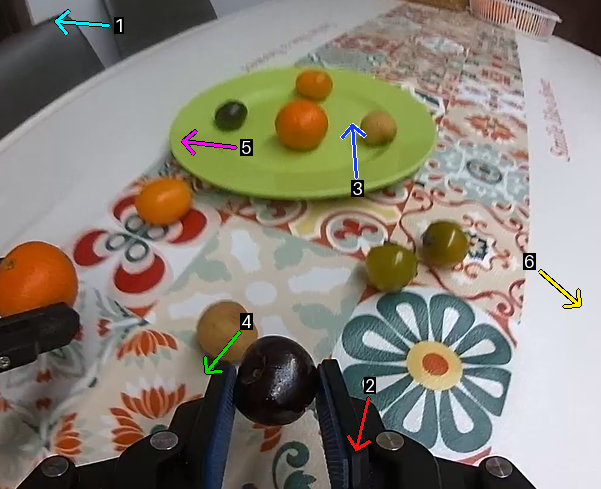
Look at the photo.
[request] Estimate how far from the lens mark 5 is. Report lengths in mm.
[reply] 279 millimetres
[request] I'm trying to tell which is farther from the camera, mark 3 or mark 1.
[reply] mark 1
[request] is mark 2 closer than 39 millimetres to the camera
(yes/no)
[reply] no
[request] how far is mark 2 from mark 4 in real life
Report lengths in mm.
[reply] 113 millimetres
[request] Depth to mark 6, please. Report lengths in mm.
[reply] 190 millimetres
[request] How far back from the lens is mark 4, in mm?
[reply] 169 millimetres
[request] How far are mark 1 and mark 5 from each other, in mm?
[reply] 777 millimetres
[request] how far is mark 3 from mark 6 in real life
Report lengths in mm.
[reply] 231 millimetres
